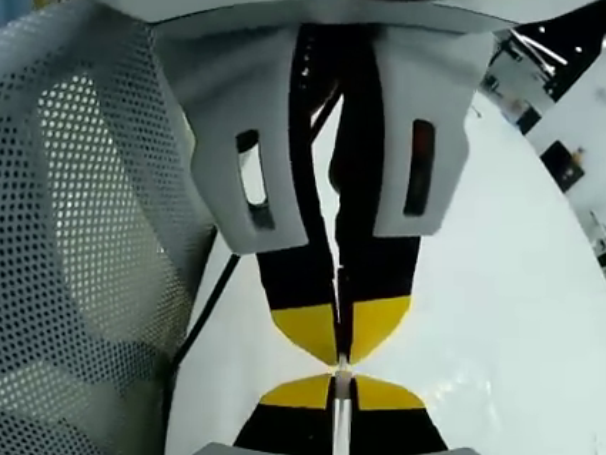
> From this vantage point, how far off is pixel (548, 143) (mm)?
About 1821 mm.
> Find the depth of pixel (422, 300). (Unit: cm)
About 25.2 cm.
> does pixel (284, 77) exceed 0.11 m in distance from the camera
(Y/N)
N.
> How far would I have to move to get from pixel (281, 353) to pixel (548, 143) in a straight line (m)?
About 2.740 m.
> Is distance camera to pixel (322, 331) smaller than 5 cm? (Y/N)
N.
